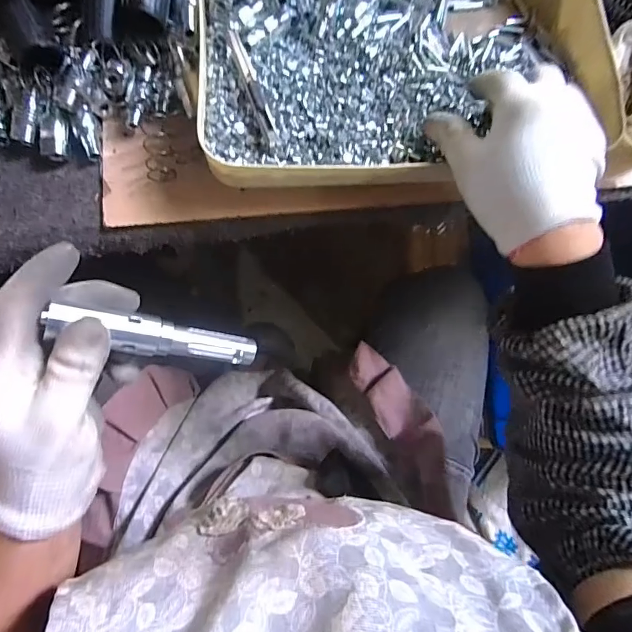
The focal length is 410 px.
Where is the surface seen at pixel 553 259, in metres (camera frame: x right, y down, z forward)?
(0.142, -0.034, 0.264)

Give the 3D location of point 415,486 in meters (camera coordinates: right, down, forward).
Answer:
(0.101, 0.178, 0.442)

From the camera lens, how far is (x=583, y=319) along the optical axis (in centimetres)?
25.8

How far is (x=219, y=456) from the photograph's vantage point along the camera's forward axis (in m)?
0.443

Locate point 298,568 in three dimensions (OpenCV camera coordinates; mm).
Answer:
(-11, 134, 219)

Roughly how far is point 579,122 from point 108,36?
0.342m

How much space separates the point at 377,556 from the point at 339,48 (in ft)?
1.254

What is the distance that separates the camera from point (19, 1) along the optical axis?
0.925ft

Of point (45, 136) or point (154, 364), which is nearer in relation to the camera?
point (45, 136)

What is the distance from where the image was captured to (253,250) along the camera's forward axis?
2.970 ft

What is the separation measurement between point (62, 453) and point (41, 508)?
0.035 m

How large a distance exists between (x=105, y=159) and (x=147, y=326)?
18.5 cm

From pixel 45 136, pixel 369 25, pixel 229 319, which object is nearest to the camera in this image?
pixel 45 136

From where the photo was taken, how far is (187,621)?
0.656 ft

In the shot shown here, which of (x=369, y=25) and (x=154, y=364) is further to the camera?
(x=154, y=364)

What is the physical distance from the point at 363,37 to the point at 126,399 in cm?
43.4

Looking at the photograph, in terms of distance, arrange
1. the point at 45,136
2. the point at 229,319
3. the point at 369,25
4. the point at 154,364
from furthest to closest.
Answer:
the point at 229,319, the point at 154,364, the point at 369,25, the point at 45,136

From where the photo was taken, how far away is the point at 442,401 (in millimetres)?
491

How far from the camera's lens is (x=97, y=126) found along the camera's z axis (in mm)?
336

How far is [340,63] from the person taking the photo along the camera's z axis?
1.149 feet

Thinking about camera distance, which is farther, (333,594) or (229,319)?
(229,319)

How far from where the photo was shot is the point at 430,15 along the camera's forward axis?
1.278 feet

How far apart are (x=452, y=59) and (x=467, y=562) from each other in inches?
15.24
